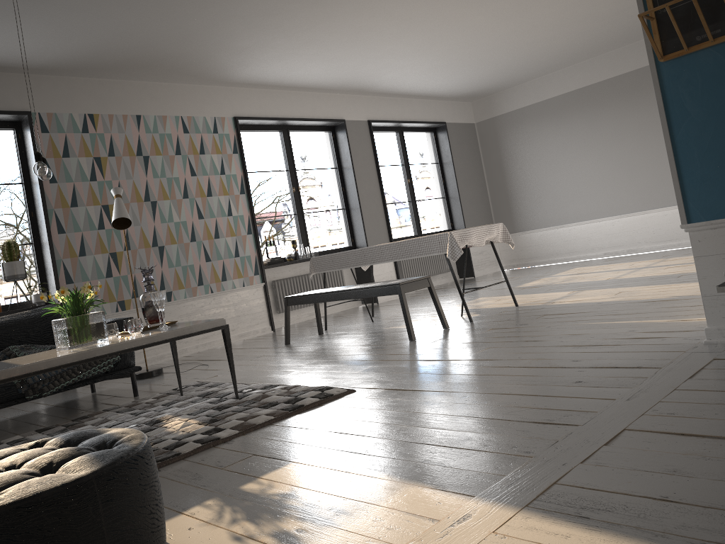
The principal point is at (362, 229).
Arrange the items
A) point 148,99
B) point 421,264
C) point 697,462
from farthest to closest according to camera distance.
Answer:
point 421,264
point 148,99
point 697,462

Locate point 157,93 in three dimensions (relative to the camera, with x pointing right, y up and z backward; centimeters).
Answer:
(-226, 150, -692)

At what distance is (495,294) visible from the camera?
7.16 m

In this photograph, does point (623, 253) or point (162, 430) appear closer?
point (162, 430)

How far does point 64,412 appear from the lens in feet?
14.7

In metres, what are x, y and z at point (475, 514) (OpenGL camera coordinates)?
(0.30, -0.76, -1.68)

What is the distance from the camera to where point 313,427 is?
2858 mm

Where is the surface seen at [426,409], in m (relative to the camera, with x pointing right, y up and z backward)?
(0.29, -0.81, -2.81)

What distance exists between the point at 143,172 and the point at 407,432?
504cm

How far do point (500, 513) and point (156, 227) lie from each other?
568 cm

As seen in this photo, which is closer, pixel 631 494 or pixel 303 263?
pixel 631 494

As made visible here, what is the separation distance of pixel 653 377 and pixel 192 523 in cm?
192

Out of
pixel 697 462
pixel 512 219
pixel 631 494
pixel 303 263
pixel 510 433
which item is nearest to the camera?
pixel 631 494

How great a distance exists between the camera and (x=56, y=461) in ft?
5.48

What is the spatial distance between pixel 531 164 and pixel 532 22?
3.49 metres

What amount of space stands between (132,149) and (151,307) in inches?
124

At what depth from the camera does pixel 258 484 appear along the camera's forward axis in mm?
2236

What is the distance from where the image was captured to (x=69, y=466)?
1.61m

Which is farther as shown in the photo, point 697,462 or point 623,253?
point 623,253

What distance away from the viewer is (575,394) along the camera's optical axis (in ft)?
8.57

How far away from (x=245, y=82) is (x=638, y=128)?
5.63 metres

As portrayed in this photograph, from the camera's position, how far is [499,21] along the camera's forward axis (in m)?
6.99

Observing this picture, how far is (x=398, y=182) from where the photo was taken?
56.0 m
